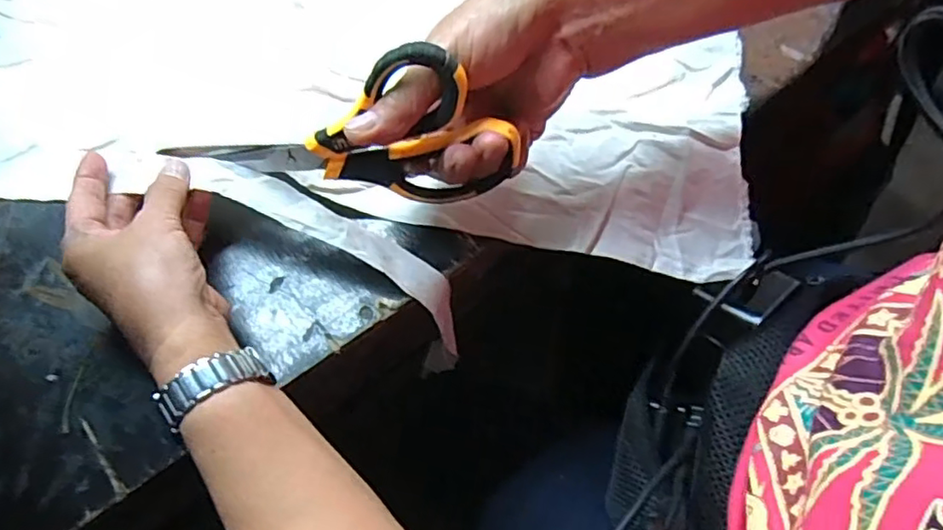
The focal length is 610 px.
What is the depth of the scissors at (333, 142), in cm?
31.9
